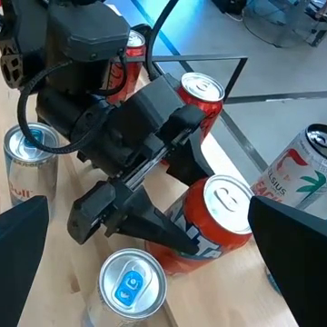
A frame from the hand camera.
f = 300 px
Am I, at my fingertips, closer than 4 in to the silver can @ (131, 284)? no
